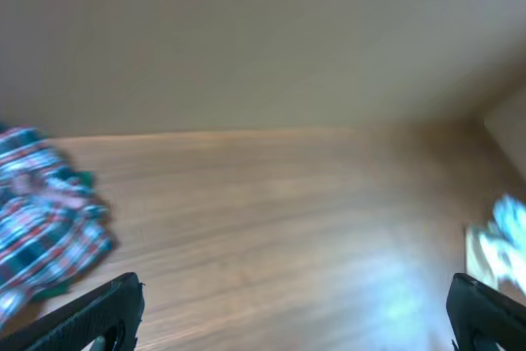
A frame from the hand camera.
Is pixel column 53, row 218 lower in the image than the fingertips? No.
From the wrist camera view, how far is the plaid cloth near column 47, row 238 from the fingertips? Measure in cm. It's 43.5 centimetres.
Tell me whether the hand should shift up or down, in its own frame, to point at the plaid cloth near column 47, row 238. The gripper should go down.
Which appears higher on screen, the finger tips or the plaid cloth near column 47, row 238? The plaid cloth near column 47, row 238 is higher in the picture.
